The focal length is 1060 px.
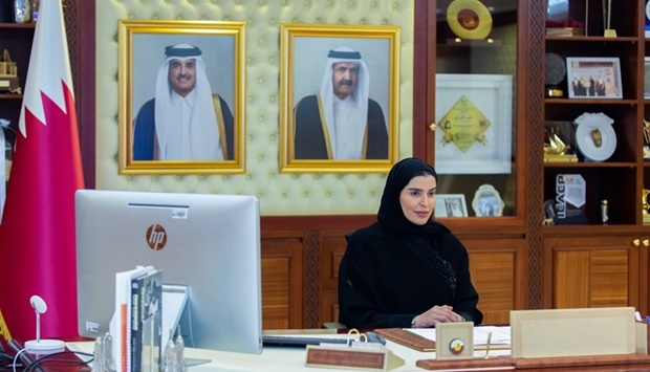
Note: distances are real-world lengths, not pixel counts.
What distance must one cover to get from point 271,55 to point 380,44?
520mm

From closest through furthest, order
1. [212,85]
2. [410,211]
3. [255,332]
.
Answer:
1. [255,332]
2. [410,211]
3. [212,85]

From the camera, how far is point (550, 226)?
5.12 m

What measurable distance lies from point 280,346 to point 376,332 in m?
0.35

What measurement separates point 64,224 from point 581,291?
8.26 ft

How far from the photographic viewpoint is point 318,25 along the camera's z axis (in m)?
4.80

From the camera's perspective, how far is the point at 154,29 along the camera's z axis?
4.62 meters

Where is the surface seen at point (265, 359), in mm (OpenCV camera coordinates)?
(-153, 450, 2738)

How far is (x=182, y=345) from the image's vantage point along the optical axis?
236 cm

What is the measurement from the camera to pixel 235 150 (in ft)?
15.6

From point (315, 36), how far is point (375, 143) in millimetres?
567

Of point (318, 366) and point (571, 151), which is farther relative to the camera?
point (571, 151)

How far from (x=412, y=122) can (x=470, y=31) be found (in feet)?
1.76

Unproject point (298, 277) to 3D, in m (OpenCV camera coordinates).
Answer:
(-0.12, 0.42, 4.84)

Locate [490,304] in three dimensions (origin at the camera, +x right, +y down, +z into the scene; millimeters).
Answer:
(791, 567, 5066)

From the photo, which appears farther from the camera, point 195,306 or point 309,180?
point 309,180

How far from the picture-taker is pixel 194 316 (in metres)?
2.55

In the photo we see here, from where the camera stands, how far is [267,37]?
4746 millimetres

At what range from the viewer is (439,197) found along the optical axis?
5082 mm

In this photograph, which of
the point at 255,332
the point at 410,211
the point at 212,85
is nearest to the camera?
the point at 255,332

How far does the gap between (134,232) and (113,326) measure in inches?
9.2

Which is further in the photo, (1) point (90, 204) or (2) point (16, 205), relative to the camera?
(2) point (16, 205)

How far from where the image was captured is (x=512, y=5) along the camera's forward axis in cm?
505
